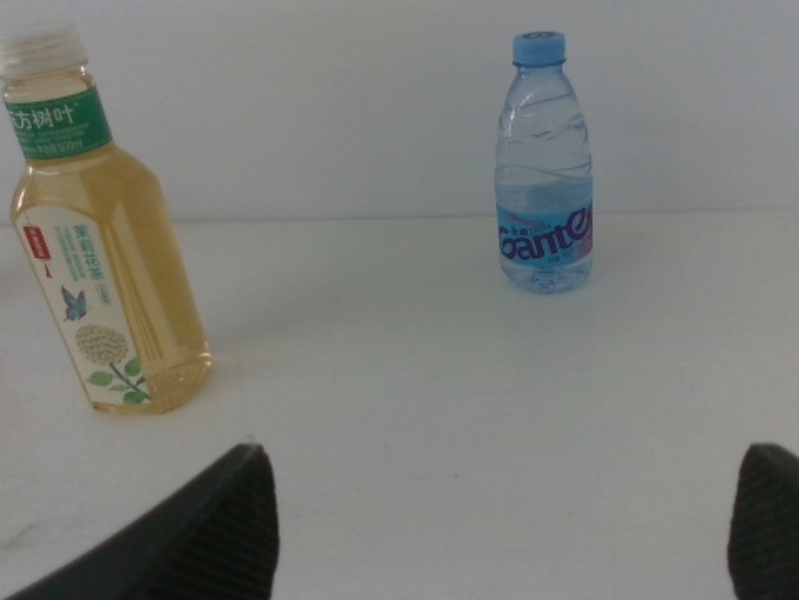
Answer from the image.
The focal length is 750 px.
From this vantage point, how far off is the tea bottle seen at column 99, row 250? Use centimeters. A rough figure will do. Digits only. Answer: 37
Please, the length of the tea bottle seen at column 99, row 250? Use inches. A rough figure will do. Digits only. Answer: 8
